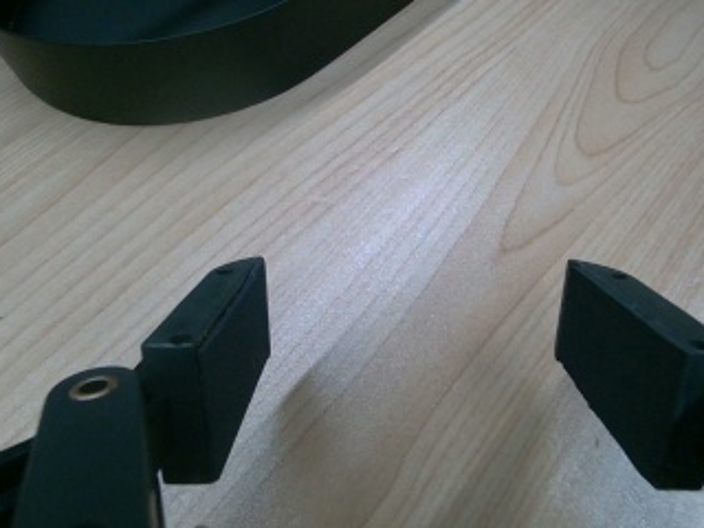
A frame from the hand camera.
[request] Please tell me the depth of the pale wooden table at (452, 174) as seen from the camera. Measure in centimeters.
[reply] 14.6 cm.
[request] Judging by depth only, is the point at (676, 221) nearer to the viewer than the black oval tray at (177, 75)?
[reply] Yes.
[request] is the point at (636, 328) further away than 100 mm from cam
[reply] No.
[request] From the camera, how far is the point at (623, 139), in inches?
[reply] It's roughly 5.8 in from the lens.
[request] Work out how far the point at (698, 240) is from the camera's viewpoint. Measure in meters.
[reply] About 0.128 m from the camera.
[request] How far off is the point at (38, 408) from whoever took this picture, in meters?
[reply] I'd say 0.118 m.
